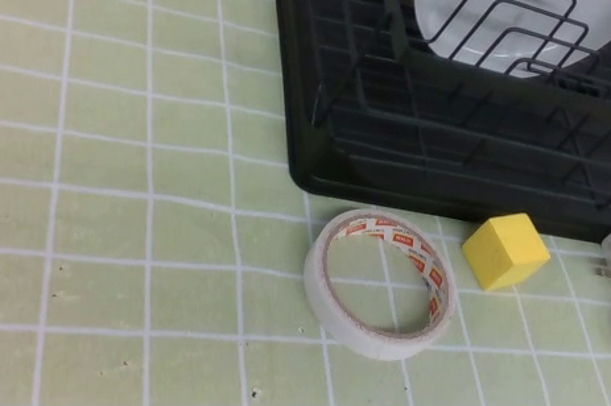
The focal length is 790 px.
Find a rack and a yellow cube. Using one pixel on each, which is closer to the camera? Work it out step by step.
Rack: at (595, 145), depth ≈ 65.5 cm
Yellow cube: at (504, 251), depth ≈ 51.2 cm
Depths: 51.2 < 65.5
Closer to the camera: yellow cube
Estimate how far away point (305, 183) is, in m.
0.517
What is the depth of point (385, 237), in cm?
51.7
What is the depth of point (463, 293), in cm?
52.3
